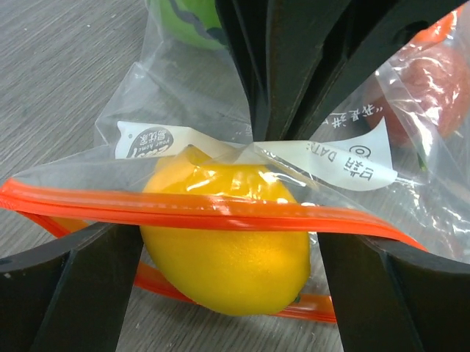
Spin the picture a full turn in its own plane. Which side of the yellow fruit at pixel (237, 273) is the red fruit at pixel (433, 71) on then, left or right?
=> Right.
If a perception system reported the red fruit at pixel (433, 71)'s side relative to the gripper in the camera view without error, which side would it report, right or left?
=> Right.
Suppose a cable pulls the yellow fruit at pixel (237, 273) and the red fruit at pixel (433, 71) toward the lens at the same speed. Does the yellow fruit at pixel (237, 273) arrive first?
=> Yes.
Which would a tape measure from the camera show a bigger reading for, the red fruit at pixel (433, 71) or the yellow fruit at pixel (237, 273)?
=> The red fruit.
